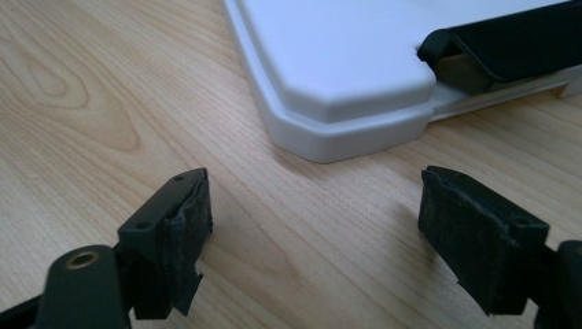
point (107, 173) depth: 114 mm
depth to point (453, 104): 111 mm
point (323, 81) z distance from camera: 99 mm
